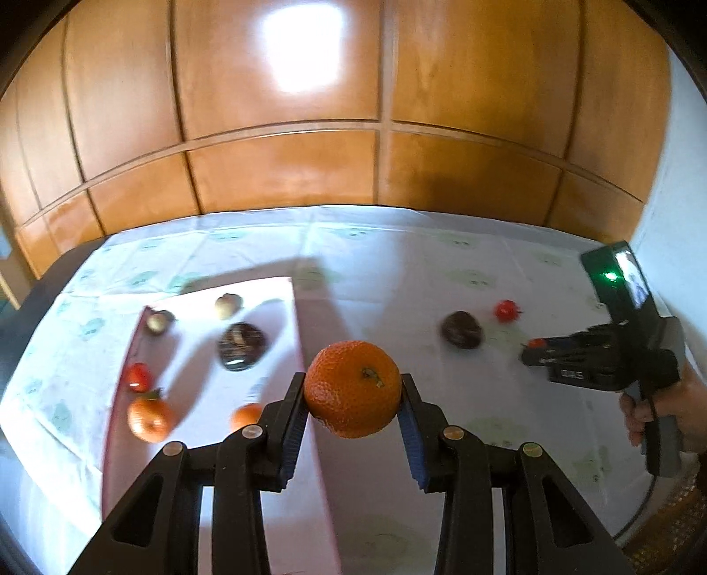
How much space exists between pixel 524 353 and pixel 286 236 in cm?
35.6

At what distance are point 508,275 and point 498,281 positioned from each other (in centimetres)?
3.0

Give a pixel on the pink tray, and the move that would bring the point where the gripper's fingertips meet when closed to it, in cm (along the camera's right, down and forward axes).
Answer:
(283,350), offset (-6.3, 0.5, 11.7)

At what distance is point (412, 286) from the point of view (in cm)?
31.9

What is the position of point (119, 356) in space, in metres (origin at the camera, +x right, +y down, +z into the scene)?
(-0.281, 0.058, 0.236)

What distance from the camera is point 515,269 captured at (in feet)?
1.172

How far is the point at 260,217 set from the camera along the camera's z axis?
1.451 ft

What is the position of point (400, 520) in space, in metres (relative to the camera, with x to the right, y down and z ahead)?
(0.034, 0.148, 0.145)

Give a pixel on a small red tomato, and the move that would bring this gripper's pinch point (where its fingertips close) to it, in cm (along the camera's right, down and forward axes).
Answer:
(138, 377), offset (-20.3, 3.1, 6.3)

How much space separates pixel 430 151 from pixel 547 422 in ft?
1.453

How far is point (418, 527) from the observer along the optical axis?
0.141 m

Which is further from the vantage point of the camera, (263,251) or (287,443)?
(263,251)

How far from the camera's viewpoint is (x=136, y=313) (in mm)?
284

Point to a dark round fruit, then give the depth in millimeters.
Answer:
(241, 346), 220 millimeters

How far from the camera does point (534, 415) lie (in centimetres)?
20.0

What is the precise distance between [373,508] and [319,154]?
495 mm

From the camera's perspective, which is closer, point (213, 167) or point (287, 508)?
point (287, 508)

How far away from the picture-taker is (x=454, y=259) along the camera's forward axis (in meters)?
0.365

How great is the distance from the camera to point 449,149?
399mm

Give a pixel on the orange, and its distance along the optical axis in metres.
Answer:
(352,388), 0.090 metres

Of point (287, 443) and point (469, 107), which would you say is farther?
point (469, 107)
